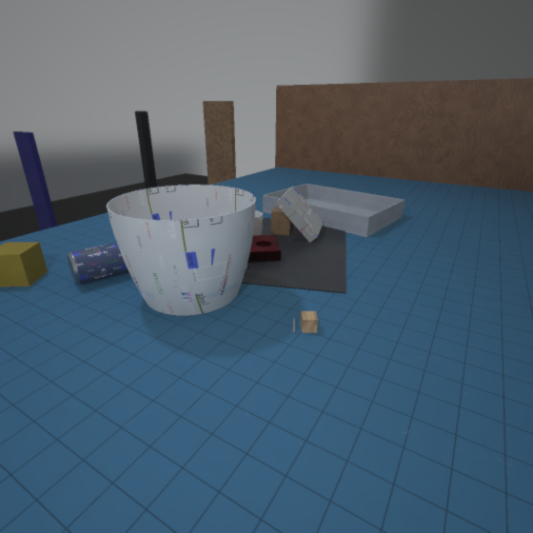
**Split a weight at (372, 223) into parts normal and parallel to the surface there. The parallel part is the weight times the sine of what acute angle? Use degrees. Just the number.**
89

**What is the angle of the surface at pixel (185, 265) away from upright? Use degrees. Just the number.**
9

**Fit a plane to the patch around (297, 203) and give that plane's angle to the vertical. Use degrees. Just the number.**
44

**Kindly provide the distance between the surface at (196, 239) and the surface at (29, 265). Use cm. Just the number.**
33.6

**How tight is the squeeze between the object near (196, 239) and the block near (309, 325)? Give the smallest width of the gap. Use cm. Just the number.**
10.2

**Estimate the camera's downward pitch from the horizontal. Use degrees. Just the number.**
25

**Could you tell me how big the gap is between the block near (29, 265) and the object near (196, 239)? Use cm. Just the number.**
17.6

